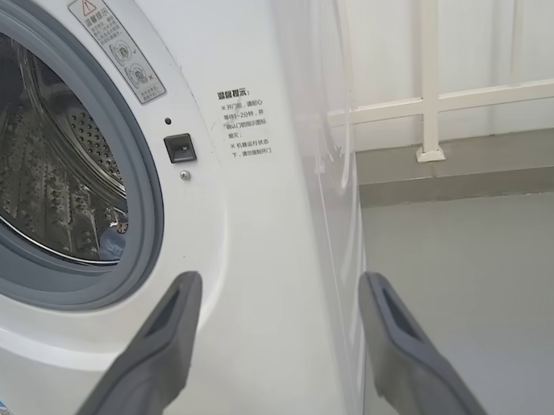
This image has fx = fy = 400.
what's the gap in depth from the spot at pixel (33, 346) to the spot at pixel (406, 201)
0.556 m
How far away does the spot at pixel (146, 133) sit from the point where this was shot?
0.306 m
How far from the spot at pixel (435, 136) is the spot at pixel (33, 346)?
0.978 m
